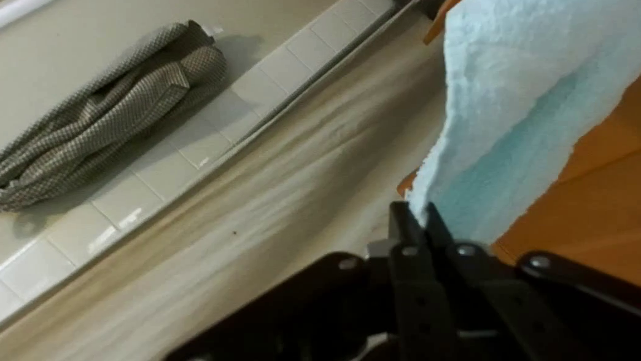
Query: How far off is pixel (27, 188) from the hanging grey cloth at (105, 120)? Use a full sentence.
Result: Pixel (27, 188) lies at a distance from the hanging grey cloth at (105, 120) of about 214 millimetres.
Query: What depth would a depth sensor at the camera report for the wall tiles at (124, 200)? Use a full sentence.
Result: The scene depth at the wall tiles at (124, 200) is 1102 millimetres.
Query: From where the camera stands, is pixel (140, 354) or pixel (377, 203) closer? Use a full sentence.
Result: When pixel (140, 354) and pixel (377, 203) are compared by distance to the camera, the closer is pixel (140, 354).
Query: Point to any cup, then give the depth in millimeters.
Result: No cup in view, so I can't say.
